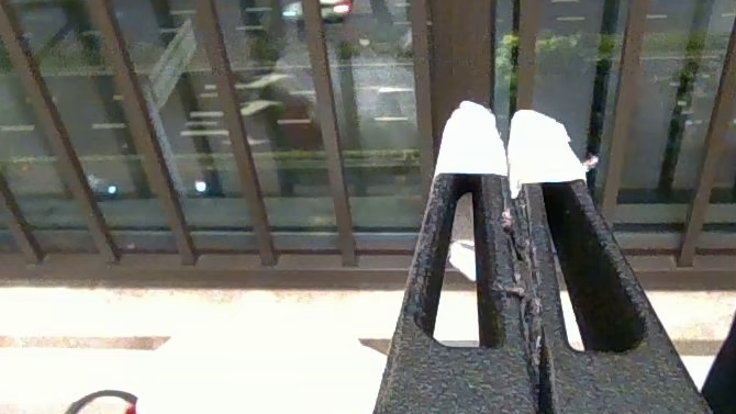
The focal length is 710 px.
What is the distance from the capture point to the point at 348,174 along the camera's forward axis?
103.3 cm

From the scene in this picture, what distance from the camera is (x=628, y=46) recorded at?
807 mm

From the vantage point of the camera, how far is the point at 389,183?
1.048 meters

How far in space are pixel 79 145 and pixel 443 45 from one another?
0.542m

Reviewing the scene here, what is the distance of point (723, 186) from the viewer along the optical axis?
0.959 metres

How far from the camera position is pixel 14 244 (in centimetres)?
122.0

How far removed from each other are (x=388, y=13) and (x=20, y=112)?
1.746ft

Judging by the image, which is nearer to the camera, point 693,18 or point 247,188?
point 693,18

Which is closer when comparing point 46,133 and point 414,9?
point 414,9

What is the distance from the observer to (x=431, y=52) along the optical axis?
0.853 meters

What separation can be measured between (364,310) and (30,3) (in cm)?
61.6

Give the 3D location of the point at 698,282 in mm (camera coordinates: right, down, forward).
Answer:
(501, 115, 1050)

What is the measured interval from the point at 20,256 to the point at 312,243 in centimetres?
48.1

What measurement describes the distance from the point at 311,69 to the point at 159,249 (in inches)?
18.18

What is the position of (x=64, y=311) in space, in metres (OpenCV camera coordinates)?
(-0.473, 0.161, 1.196)

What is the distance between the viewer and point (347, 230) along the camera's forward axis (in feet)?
3.536

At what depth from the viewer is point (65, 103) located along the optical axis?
995mm

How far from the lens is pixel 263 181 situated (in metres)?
1.064

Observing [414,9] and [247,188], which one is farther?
[247,188]

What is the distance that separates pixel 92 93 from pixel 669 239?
0.840 metres

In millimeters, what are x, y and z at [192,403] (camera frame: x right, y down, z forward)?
(-195, 221, 854)
